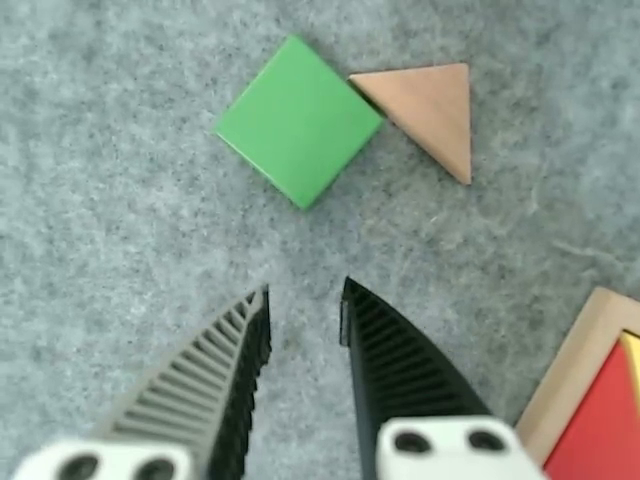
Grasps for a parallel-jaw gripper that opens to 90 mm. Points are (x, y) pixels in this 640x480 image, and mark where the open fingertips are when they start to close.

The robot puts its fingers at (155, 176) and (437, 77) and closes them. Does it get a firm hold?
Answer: No

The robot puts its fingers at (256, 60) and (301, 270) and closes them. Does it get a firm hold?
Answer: No

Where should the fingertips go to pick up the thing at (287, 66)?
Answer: [[200, 153], [486, 105]]

